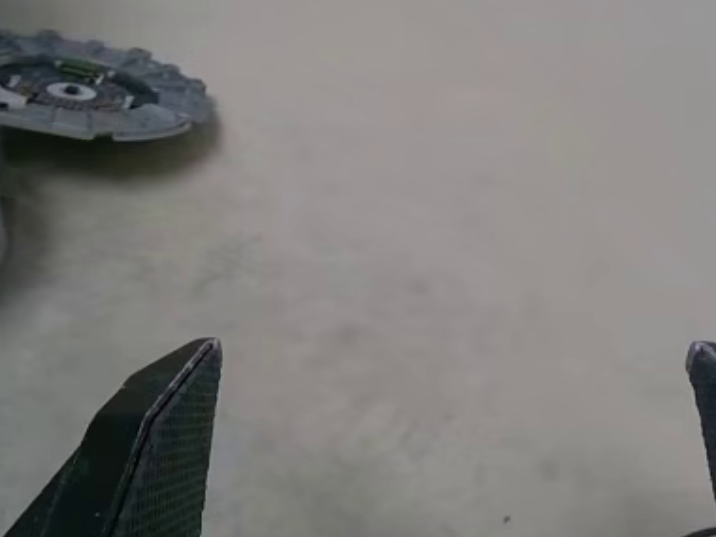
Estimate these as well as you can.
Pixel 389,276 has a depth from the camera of 8.3 in.
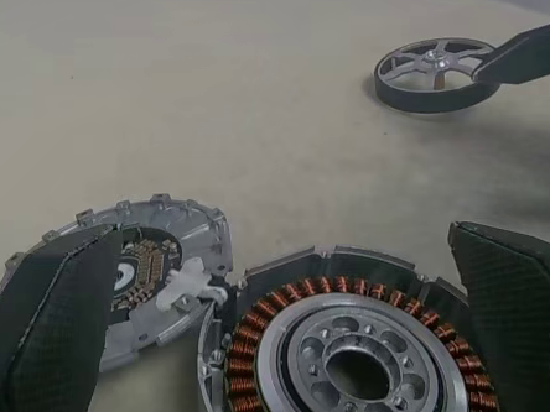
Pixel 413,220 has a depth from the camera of 9.1 in.
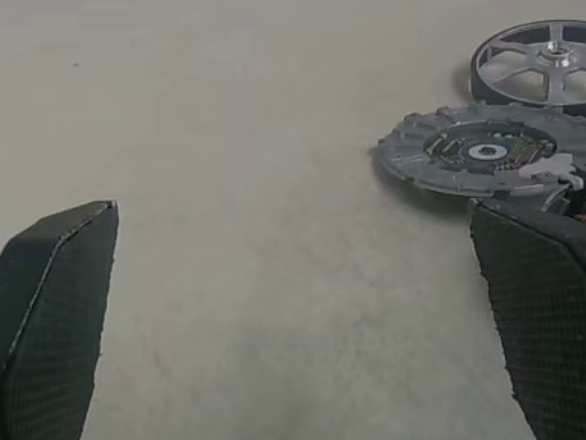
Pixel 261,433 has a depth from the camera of 6.1 in.
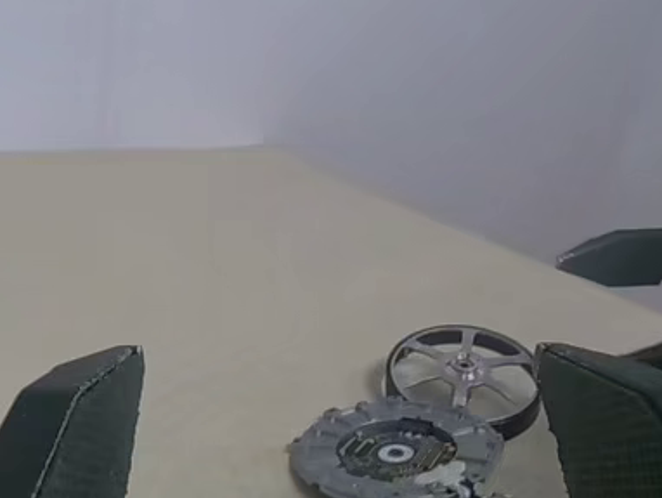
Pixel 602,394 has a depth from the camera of 3.4 in.
